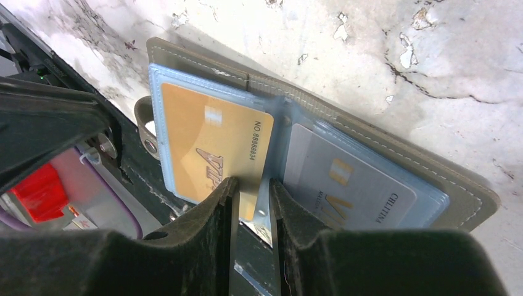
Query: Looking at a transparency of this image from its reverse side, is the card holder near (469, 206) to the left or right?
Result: Left
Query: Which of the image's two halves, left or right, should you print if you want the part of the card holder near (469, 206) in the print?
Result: Right
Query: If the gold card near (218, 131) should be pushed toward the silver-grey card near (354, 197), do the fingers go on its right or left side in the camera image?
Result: Left
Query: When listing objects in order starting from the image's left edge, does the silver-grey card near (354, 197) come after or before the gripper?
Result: After
